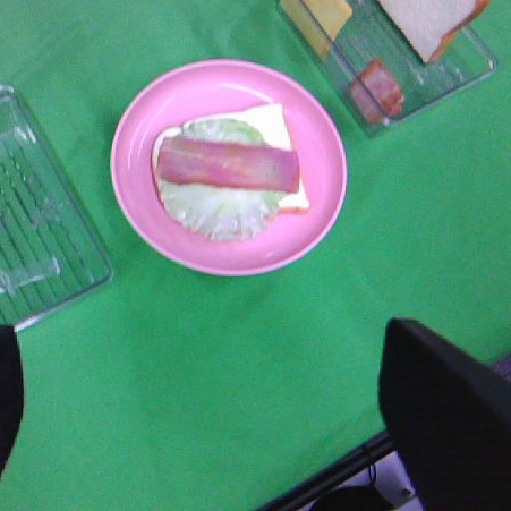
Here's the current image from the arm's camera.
The forward offset of the plate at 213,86 from the gripper's fingertips along the gripper's axis is 0.44 m.
The forward distance from the fingertips along the gripper's pointing direction to the bacon strip at 187,160 is 0.38 m.
Taken left-right from the claw, the plate is located 0.02 m to the right.
